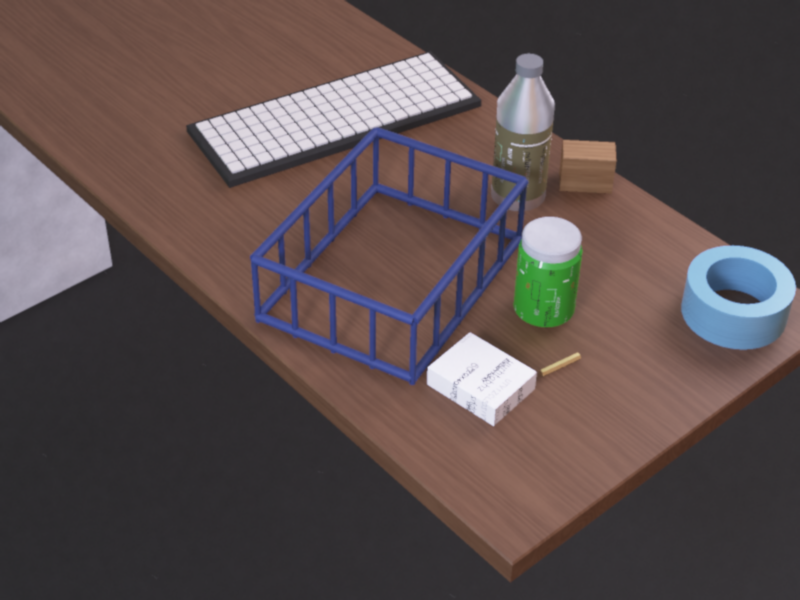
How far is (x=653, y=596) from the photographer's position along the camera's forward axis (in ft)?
6.995

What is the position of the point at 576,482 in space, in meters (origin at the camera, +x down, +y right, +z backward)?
(0.179, 0.173, -1.402)

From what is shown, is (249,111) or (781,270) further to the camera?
(249,111)

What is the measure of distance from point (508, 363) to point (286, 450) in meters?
0.919

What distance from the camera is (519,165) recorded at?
166.2cm

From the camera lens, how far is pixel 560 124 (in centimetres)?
300.5

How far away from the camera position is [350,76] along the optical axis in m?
1.888

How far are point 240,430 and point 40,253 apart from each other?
0.498 metres

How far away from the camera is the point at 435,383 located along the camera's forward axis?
1485mm

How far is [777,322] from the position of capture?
152.9cm

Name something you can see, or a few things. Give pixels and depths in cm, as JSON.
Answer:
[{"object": "block", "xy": [587, 166], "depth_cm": 170.9}]

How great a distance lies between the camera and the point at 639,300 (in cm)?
159.6

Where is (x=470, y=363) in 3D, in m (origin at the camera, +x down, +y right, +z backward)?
(0.066, 0.073, -1.482)

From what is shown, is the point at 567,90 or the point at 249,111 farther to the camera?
the point at 567,90

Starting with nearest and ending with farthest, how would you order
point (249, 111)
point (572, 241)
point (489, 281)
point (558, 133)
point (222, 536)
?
1. point (572, 241)
2. point (489, 281)
3. point (249, 111)
4. point (222, 536)
5. point (558, 133)

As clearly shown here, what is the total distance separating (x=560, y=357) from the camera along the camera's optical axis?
1.528 metres

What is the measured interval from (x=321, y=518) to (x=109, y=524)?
0.328 metres

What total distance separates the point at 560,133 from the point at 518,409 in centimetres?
159.2
